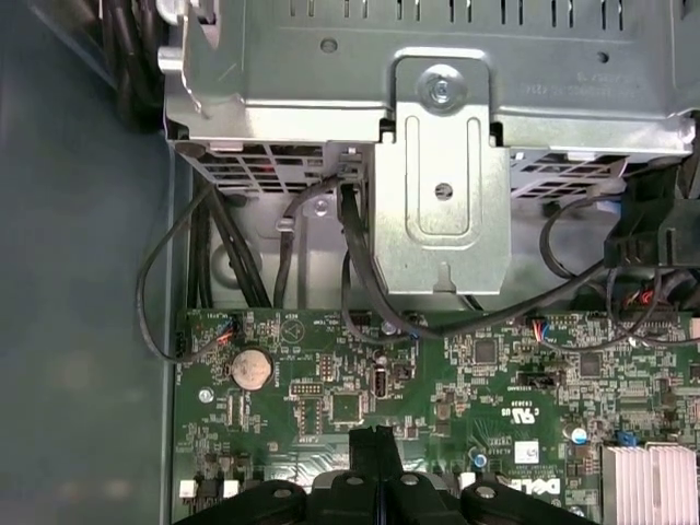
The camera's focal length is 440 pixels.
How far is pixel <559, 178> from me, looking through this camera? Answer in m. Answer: It's 0.201 m away.
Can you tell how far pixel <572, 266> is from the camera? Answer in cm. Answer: The camera is 24.9 cm from pixel <572, 266>.
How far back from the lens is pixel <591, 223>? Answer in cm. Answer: 25.2 cm from the camera.
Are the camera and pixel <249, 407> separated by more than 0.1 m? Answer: Yes
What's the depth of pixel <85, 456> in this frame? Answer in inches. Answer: I'd estimate 5.8 in.
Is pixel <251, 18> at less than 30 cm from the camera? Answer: Yes
